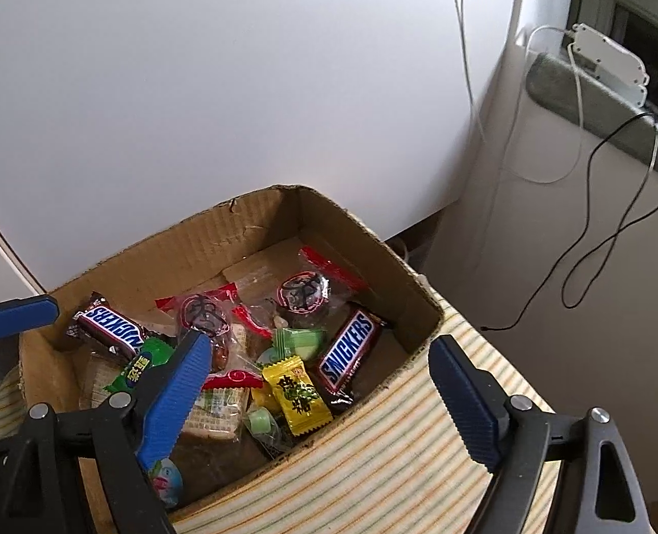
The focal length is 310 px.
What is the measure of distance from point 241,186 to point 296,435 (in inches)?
7.84

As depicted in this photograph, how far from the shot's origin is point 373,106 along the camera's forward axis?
0.282 metres

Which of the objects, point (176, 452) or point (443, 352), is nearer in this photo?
point (443, 352)

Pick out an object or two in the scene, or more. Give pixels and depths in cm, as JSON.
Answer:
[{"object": "striped cloth", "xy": [367, 491], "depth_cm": 16.1}, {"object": "yellow candy", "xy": [296, 397], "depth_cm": 17.4}]

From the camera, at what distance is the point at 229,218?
0.239 metres

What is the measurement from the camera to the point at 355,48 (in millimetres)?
221

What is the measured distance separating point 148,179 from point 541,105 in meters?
0.491

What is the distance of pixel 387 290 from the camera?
218 millimetres

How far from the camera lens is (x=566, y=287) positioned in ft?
1.379

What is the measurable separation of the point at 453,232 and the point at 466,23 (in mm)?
411

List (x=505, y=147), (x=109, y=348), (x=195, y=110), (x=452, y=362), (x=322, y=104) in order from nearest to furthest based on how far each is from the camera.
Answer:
(x=452, y=362), (x=109, y=348), (x=195, y=110), (x=322, y=104), (x=505, y=147)

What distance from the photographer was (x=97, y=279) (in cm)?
18.6

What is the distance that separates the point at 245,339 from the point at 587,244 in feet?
1.606

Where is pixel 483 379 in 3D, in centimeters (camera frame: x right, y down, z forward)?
(4.6, 3.3, 8.1)

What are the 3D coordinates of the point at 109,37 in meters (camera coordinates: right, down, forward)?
(-0.126, -0.131, 0.110)

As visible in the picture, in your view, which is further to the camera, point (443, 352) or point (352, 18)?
point (352, 18)

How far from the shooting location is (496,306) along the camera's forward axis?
57.3 centimetres

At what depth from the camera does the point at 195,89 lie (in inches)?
6.82
